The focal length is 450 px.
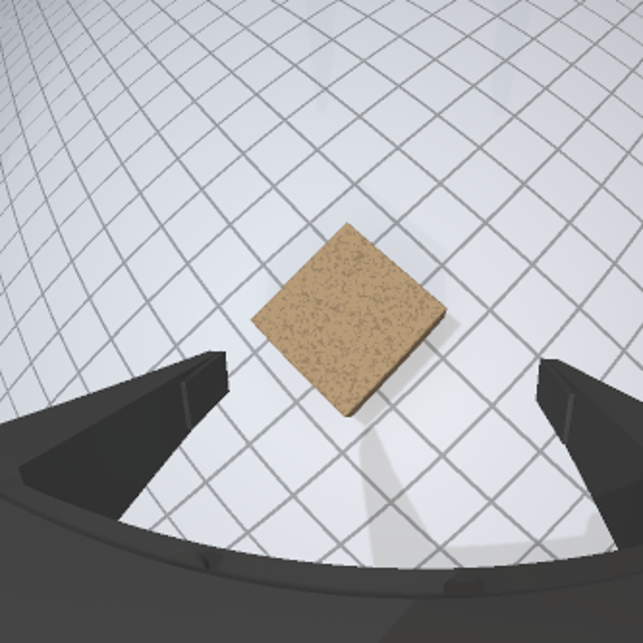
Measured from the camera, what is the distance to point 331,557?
0.250m

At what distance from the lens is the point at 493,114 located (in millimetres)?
281

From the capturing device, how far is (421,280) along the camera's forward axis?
0.887 ft

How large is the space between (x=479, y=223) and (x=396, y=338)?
3.90 inches

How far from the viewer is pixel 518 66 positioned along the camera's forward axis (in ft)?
0.935

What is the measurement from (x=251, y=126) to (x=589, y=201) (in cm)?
25.8

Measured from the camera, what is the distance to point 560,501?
0.743ft

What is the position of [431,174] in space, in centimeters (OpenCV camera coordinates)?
(7.4, -9.8, 28.2)

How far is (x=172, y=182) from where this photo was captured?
0.326 meters

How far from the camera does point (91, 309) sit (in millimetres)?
319

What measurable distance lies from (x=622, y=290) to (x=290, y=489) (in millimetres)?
243

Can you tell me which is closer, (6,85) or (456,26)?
(456,26)

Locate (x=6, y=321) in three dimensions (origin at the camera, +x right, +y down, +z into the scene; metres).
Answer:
(-0.286, 0.014, 0.339)

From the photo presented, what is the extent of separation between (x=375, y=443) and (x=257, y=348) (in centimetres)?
9.3

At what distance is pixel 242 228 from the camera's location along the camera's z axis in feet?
0.997
